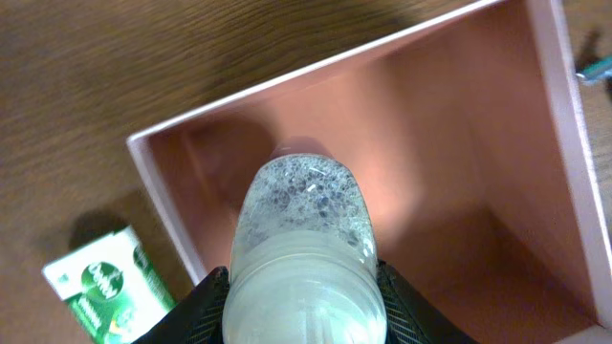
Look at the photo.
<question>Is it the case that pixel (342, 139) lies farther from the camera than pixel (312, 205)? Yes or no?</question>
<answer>Yes</answer>
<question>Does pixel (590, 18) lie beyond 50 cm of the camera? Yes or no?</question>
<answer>No</answer>
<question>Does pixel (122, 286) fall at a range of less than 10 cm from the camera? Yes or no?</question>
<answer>No</answer>
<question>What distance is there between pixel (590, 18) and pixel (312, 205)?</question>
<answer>Around 27.8 cm.</answer>
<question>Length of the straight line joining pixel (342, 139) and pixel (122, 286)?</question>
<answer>They're about 18.1 cm apart.</answer>
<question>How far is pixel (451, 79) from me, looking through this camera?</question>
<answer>22.4 cm from the camera.</answer>
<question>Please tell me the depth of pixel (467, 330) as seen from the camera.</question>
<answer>Looks like 20.3 cm.</answer>
